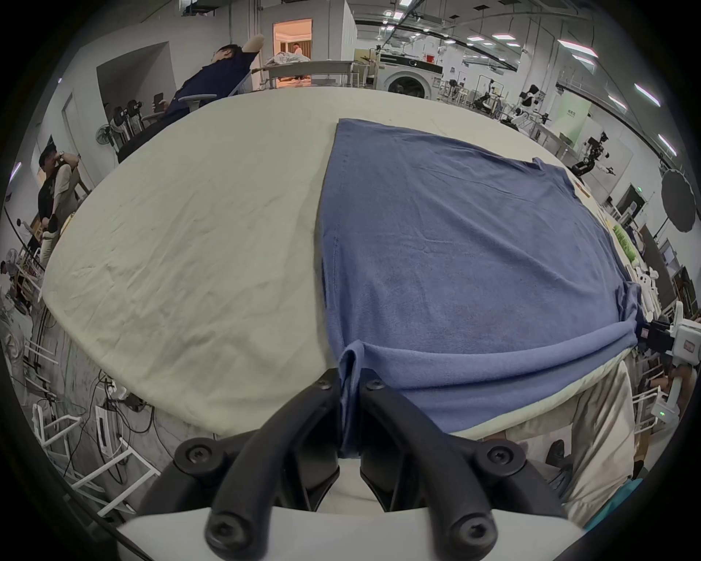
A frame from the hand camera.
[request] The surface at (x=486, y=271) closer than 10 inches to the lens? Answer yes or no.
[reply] Yes
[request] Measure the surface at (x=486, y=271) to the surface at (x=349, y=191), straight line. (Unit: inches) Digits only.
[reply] 6.6
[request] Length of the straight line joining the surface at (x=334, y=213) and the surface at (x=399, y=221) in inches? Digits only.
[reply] 2.5
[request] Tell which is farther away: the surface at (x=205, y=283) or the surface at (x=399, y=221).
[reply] surface at (x=399, y=221)
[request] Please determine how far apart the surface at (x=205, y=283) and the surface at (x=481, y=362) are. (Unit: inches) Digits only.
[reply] 9.3
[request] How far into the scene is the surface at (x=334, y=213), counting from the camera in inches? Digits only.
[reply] 7.4
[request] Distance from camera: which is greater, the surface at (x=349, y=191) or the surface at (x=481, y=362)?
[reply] surface at (x=349, y=191)
